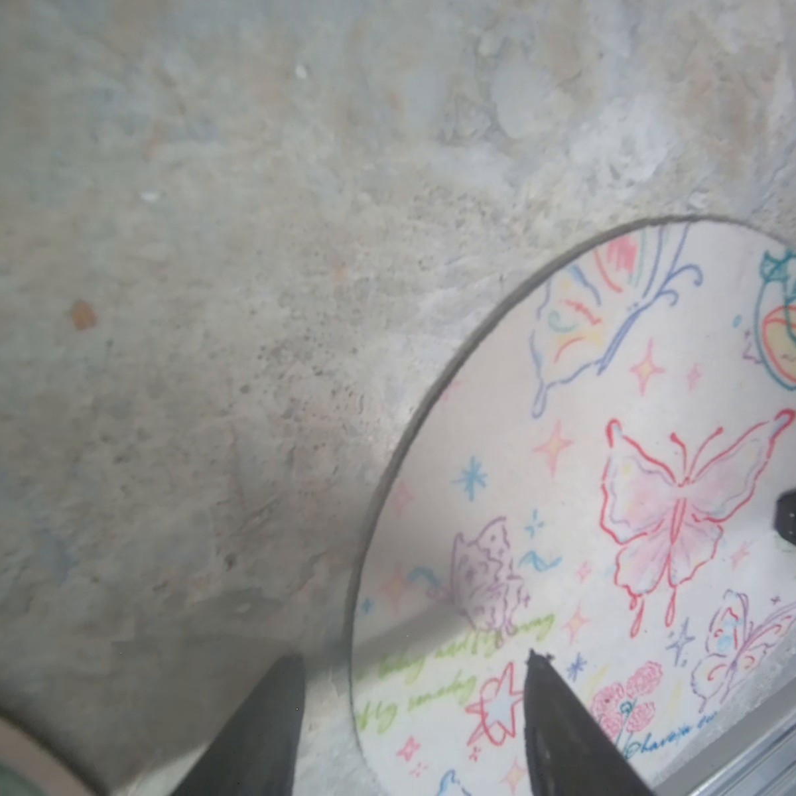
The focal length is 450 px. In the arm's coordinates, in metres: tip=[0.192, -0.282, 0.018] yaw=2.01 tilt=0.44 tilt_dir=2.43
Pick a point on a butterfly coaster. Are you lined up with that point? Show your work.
Butterfly coaster: at (657, 483)
Going straight down, the gripper lands at: (407, 632)
Gap right in the image ~ 0.073 m
Gap up in the image ~ 0.022 m
Image right, in the arm's axes = (cos(yaw), sin(yaw)) = (cos(2.01), sin(2.01)) = (-0.425, 0.905)
Image up, in the arm's axes = (-sin(yaw), cos(yaw)) = (-0.905, -0.425)
Move = gap right * image right + gap up * image up = 0.073 * (-0.425, 0.905) + 0.022 * (-0.905, -0.425) = (-0.051, 0.057) m
Target = tip + move = (0.192, -0.282) + (-0.051, 0.057) = (0.141, -0.225) m
Length of the move = sqrt((-0.051)**2 + 0.057**2) = 0.076 m
Lined up (within 0.02 m)? 0.076 >= 0.02, so no
